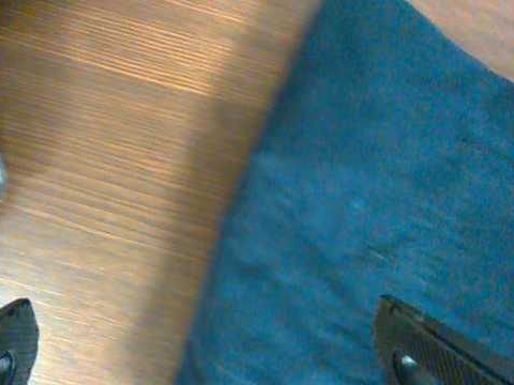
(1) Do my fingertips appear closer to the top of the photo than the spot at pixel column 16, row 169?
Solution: no
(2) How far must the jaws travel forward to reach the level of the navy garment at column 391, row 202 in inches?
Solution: 4.9
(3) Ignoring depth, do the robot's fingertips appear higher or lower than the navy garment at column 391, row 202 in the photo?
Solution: lower
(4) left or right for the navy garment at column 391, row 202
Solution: right
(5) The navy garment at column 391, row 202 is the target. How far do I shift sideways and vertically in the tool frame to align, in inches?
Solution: right by 4.6, down by 1.2
